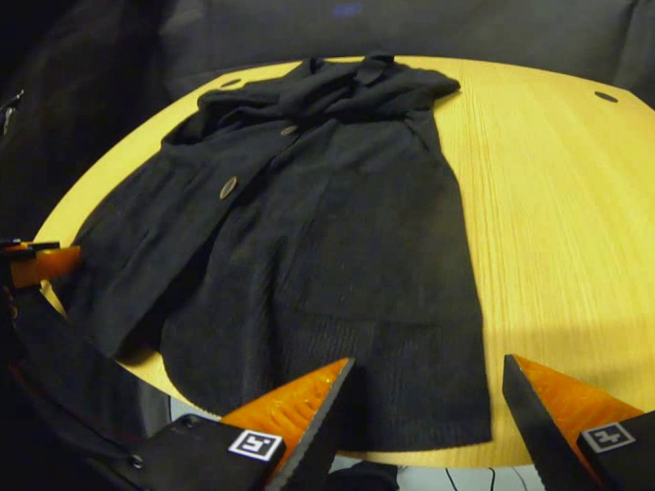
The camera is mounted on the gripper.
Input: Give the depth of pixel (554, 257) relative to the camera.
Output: 17.7 centimetres
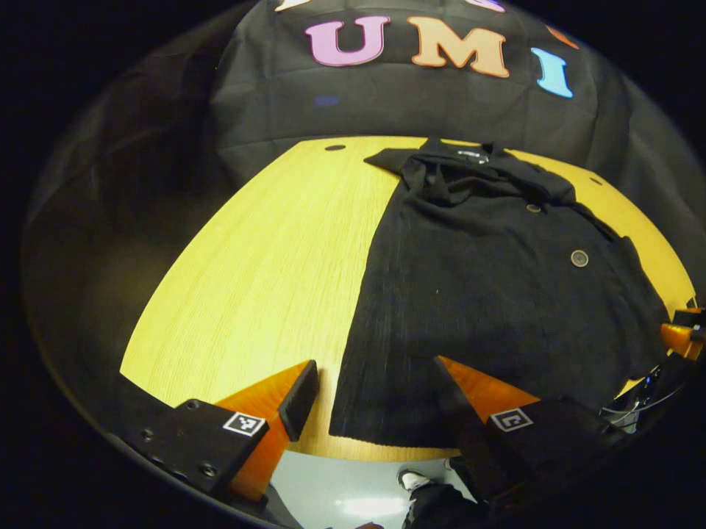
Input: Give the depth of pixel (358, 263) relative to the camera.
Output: 20.9 centimetres
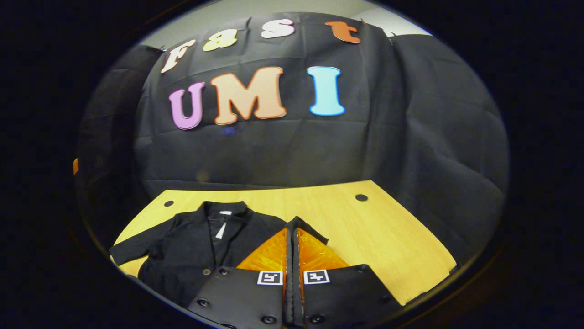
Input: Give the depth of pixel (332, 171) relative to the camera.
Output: 74.4 centimetres
